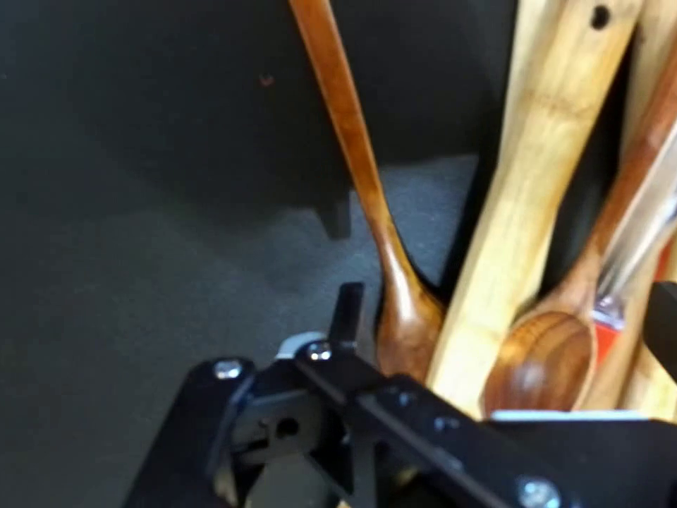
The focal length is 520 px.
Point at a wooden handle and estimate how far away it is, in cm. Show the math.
Position in the image: (566, 89)
Edge pixels: (492, 183), (557, 208)
Apparent size = √((557 - 492)² + (208 - 183)²) = 70 px
Physical size ≈ 2.4 cm
Depth = focal length × physical size / apparent size = 520 × 2.4 / 70 = 17.8 cm
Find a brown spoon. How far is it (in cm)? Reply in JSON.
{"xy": [412, 315], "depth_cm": 20.3}
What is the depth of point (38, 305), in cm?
18.6
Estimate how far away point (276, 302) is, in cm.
20.2
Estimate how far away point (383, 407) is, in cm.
9.0
